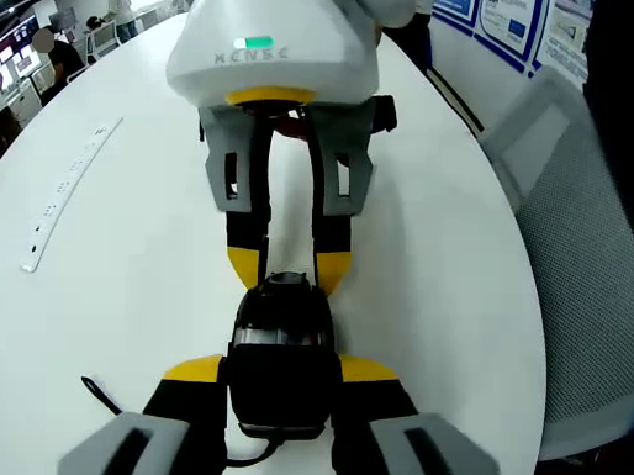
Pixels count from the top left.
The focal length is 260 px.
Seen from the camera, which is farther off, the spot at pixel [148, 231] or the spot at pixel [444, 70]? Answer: spot at pixel [444, 70]
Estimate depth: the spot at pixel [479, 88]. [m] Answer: 1.703
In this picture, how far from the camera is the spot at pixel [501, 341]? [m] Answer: 0.174
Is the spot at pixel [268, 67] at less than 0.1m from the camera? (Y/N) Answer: Y
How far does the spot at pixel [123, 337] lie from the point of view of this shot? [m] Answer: 0.153
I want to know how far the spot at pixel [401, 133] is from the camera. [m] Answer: 0.306
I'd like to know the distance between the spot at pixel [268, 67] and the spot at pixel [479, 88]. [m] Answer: 2.574
